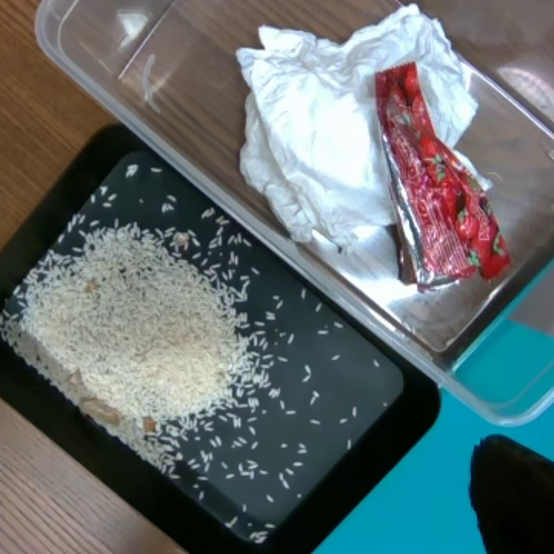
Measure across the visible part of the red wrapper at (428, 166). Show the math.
Real size: about 12.8 cm
Endpoints: (396, 69), (465, 277)
Size in the image = sqrt((465 - 396)^2 + (277 - 69)^2) = 219 px
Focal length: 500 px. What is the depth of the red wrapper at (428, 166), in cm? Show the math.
Depth = focal length * real size / size in the image = 500 * 12.8 / 219 = 29.2 cm
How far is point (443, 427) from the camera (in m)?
0.342
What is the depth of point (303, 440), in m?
0.349
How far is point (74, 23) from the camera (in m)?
0.251
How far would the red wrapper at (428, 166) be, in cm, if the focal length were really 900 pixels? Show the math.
Depth = focal length * real size / size in the image = 900 * 12.8 / 219 = 52.6 cm
